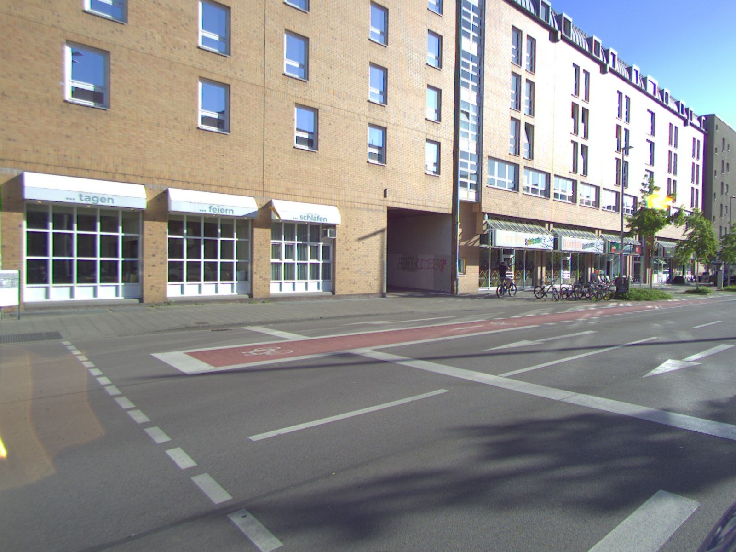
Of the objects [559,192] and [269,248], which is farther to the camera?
[559,192]

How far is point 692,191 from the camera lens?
49878 mm

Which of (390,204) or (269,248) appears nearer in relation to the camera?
(269,248)

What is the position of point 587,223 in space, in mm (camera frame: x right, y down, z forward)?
(17066, -3950, 34805)

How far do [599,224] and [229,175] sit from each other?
30.3 m

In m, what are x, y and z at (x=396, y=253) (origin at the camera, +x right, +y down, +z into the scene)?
(1.86, -1.39, 29.01)

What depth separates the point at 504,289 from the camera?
2462 cm

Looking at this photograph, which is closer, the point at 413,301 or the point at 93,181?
the point at 93,181

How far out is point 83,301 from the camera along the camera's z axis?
1455 centimetres

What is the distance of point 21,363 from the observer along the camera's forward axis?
298 inches

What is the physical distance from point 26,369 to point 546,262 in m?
31.2

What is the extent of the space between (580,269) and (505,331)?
28329mm

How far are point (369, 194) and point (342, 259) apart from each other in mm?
3300

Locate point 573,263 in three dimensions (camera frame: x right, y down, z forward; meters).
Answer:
(16.32, -0.96, 35.49)

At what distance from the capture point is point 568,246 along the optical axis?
32.1m

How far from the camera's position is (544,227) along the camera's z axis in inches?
1207

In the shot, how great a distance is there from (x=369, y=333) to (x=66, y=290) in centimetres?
1000

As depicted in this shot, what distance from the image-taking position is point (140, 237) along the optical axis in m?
15.6

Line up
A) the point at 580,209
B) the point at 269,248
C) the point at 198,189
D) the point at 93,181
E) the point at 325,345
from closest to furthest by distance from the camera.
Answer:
the point at 325,345 → the point at 93,181 → the point at 198,189 → the point at 269,248 → the point at 580,209

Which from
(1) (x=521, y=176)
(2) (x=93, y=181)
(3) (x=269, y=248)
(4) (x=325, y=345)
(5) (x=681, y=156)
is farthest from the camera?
(5) (x=681, y=156)

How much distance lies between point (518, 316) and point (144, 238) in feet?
41.7

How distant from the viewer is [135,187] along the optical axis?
49.6 feet

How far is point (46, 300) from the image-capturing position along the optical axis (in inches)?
551
